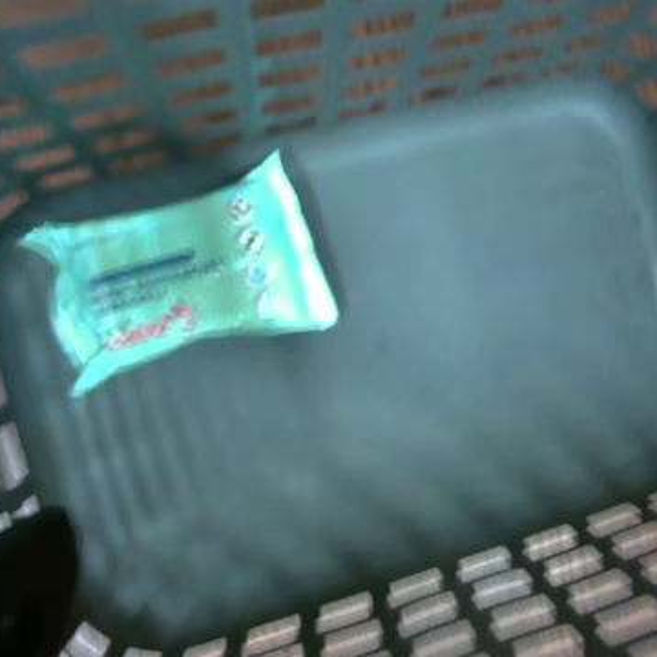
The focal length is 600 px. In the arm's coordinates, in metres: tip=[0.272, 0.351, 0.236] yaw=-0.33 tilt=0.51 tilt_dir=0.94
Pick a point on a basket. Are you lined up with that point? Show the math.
Basket: at (625, 185)
Going straight down, the gripper lands at: (298, 407)
Error right in the image: about 0.183 m
Error up in the image: about 0.125 m
Image right, in the arm's axes = (cos(yaw), sin(yaw)) = (cos(-0.33), sin(-0.33)) = (0.946, -0.324)
Image up, in the arm's axes = (-sin(yaw), cos(yaw)) = (0.324, 0.946)
Move = error right * image right + error up * image up = 0.183 * (0.946, -0.324) + 0.125 * (0.324, 0.946) = (0.214, 0.059) m
New position = tip + move = (0.272, 0.351) + (0.214, 0.059) = (0.486, 0.410) m
Length of the move = sqrt(0.214^2 + 0.059^2) = 0.222 m
Lined up (within 0.02 m)? 0.222 >= 0.02, so no
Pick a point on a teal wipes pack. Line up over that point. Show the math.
Teal wipes pack: at (187, 272)
Going straight down, the gripper lands at: (298, 407)
Error right in the image: about -0.053 m
Error up in the image: about 0.065 m
Image right, in the arm's axes = (cos(yaw), sin(yaw)) = (cos(-0.33), sin(-0.33)) = (0.946, -0.324)
Image up, in the arm's axes = (-sin(yaw), cos(yaw)) = (0.324, 0.946)
Move = error right * image right + error up * image up = -0.053 * (0.946, -0.324) + 0.065 * (0.324, 0.946) = (-0.029, 0.079) m
New position = tip + move = (0.272, 0.351) + (-0.029, 0.079) = (0.243, 0.430) m
Length of the move = sqrt((-0.029)^2 + 0.079^2) = 0.084 m
Lined up already (within 0.02 m)? 0.084 >= 0.02, so no
